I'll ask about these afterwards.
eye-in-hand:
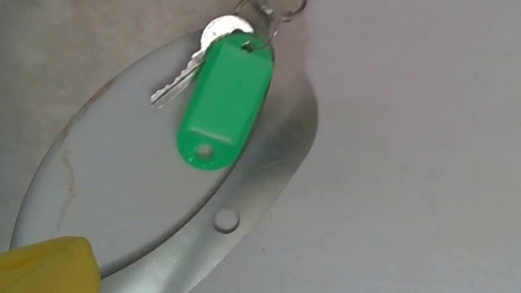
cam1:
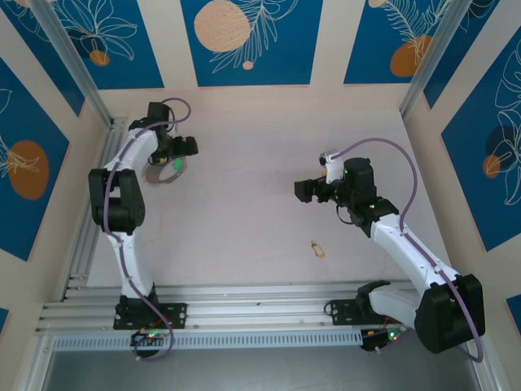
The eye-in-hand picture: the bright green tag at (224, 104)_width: 1 inch.
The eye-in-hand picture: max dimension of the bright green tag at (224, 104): 2 inches.
